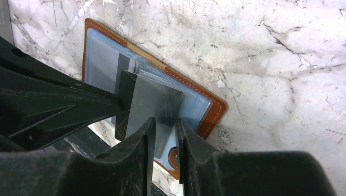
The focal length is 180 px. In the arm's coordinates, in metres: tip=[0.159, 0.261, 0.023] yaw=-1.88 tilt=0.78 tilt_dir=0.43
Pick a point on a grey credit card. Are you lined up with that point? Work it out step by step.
Grey credit card: at (157, 100)
Where the gripper would land if it went straight down: (170, 118)
Error right in the image ≈ -0.012 m
Error up in the image ≈ 0.015 m
Image right, in the arm's axes = (cos(yaw), sin(yaw)) = (cos(-1.88), sin(-1.88)) = (-0.304, -0.953)
Image up, in the arm's axes = (-sin(yaw), cos(yaw)) = (0.953, -0.304)
Move = error right × image right + error up × image up = -0.012 × (-0.304, -0.953) + 0.015 × (0.953, -0.304) = (0.018, 0.007) m
New position = tip + move = (0.159, 0.261) + (0.018, 0.007) = (0.177, 0.268) m
Length of the move = √(0.018² + 0.007²) = 0.019 m
Lined up (within 0.02 m)? 0.019 < 0.02, so yes
